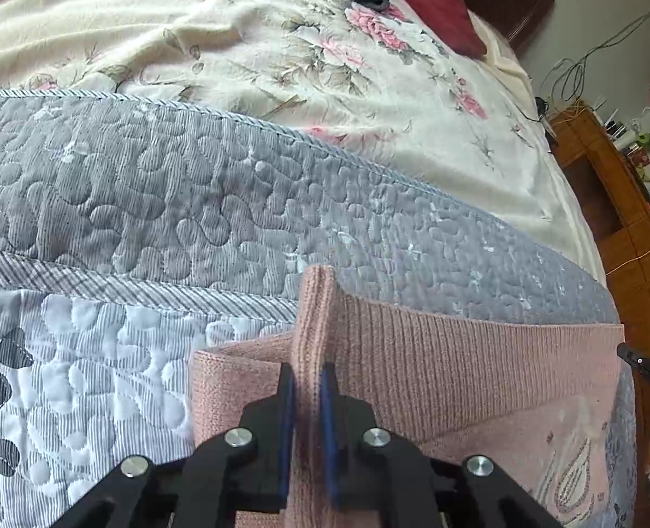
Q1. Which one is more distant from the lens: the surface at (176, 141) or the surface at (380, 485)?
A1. surface at (176, 141)

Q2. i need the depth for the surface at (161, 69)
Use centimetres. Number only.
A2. 23.4

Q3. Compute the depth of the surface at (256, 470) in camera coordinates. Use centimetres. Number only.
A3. 6.7

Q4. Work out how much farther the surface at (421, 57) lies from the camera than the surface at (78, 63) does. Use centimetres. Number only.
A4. 37.5

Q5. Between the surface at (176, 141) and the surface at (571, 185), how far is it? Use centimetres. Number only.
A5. 222.9

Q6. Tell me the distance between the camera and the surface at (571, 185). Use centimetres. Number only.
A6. 164.5

